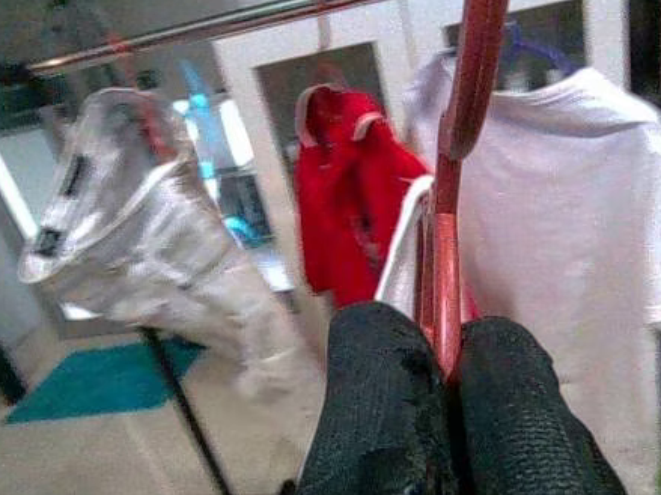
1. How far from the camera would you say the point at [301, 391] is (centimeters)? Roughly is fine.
Roughly 65 centimeters from the viewpoint.
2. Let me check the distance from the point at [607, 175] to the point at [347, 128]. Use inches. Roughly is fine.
The distance is about 10 inches.
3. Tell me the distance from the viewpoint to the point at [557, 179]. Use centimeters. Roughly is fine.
About 56 centimeters from the camera.
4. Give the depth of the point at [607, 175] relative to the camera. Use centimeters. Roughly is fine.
Looks like 51 centimeters.
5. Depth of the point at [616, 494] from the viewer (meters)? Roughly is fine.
I'd say 0.06 meters.
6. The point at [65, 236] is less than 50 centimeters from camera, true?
no
